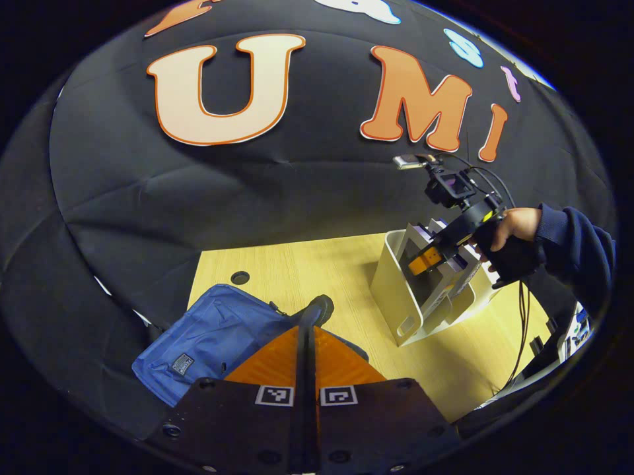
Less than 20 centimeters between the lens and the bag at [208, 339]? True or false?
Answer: false
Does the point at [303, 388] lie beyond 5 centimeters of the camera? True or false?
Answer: true
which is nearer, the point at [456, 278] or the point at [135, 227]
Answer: the point at [456, 278]
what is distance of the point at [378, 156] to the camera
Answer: approximately 50.0 centimeters
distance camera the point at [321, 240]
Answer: approximately 72.8 centimeters
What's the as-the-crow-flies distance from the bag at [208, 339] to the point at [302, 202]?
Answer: approximately 45.3 centimeters
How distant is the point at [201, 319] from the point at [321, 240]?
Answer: approximately 49.0 centimeters
